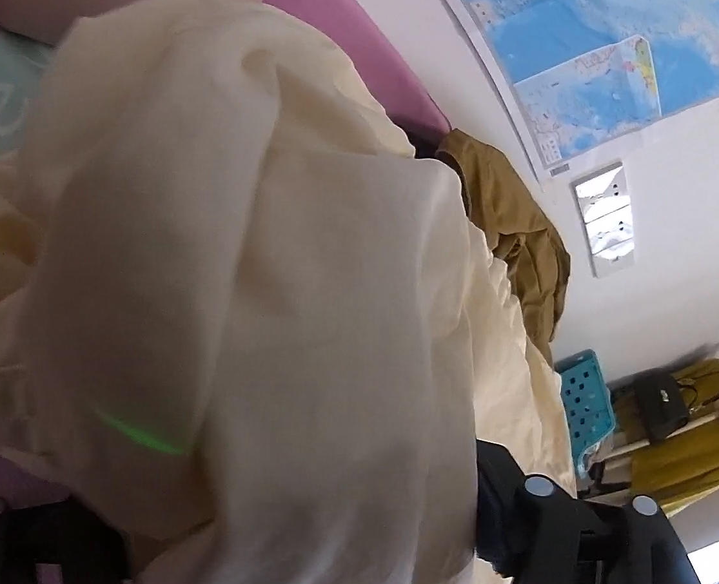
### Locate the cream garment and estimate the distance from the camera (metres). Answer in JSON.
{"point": [316, 311], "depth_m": 0.070}

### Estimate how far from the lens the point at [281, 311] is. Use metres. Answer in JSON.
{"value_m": 0.067}

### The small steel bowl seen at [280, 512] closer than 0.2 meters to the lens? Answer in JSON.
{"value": null}

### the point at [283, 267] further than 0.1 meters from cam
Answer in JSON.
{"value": false}

